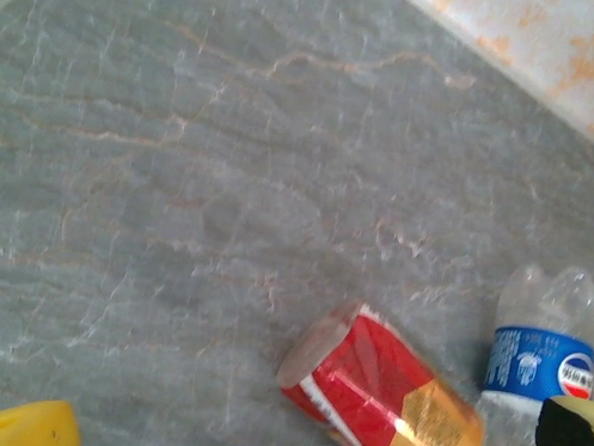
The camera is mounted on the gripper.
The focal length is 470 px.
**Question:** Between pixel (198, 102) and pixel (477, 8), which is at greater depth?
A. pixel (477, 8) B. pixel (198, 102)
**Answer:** A. pixel (477, 8)

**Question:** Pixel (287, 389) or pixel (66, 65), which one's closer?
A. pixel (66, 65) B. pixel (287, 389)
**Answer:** B. pixel (287, 389)

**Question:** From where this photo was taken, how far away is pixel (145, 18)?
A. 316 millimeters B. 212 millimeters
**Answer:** A. 316 millimeters

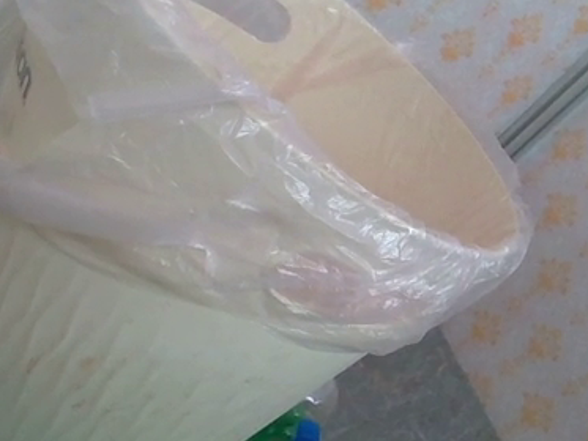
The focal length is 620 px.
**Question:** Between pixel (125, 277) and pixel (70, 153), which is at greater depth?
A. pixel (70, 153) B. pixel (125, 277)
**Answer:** B. pixel (125, 277)

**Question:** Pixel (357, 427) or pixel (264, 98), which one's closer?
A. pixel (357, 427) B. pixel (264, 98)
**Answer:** B. pixel (264, 98)

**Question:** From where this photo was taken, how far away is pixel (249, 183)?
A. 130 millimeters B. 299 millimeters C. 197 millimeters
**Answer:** C. 197 millimeters

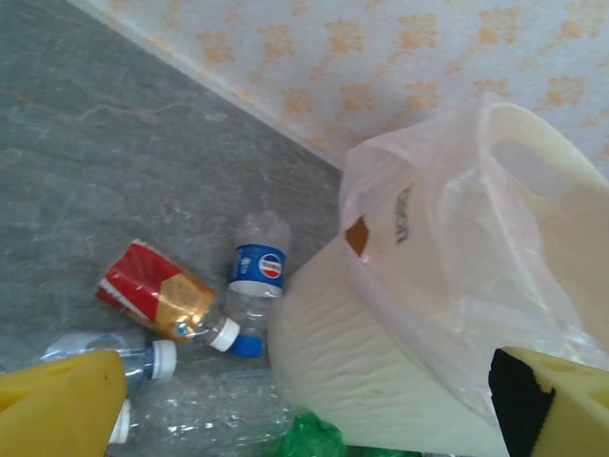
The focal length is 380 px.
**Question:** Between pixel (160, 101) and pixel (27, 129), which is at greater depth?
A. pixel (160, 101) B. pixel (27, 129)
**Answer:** A. pixel (160, 101)

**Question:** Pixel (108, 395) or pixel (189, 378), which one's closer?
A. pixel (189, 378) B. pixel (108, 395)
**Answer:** B. pixel (108, 395)

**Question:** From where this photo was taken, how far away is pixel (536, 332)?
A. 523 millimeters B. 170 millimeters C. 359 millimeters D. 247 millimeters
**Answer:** B. 170 millimeters

